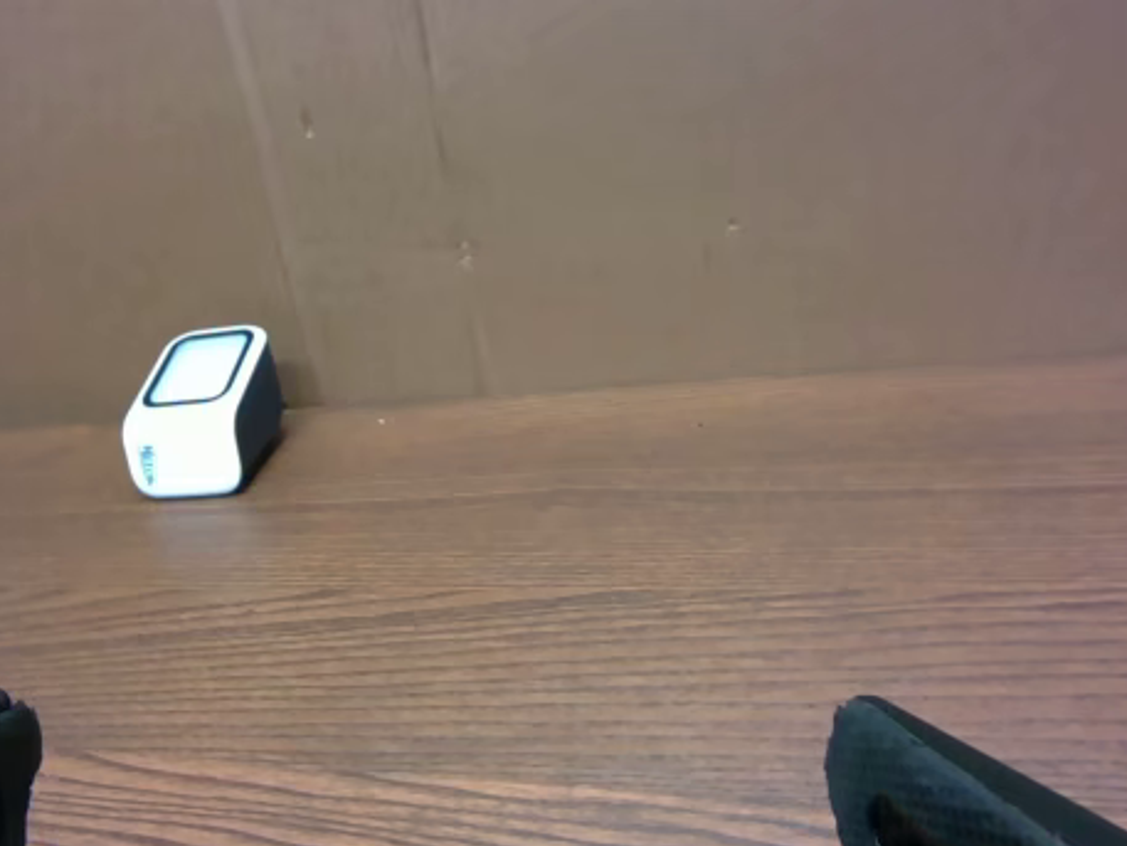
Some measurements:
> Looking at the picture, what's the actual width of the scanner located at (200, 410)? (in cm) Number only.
11.4
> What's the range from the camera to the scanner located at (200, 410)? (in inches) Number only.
22.0
